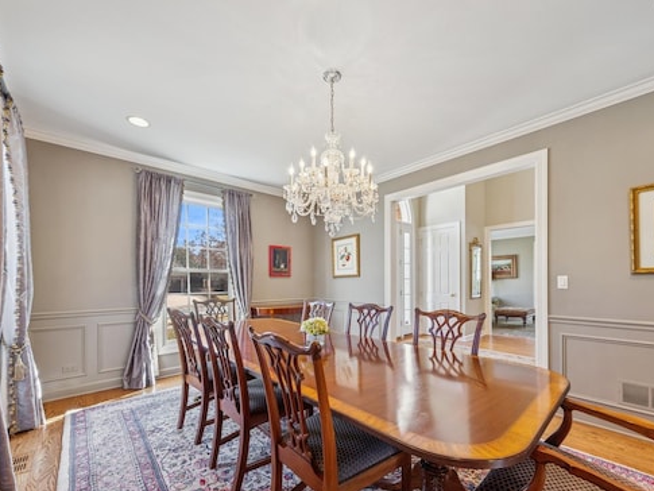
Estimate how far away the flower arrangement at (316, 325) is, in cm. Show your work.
Edge pixels: (300, 326), (329, 326)
True span ≈ 19.5 cm
Apparent span = 329 - 300 = 29 px
Focal length ≈ 310 px
Distance from the camera = focal length * true span / apparent span = 310 * 19.5 / 29 = 208.4 cm
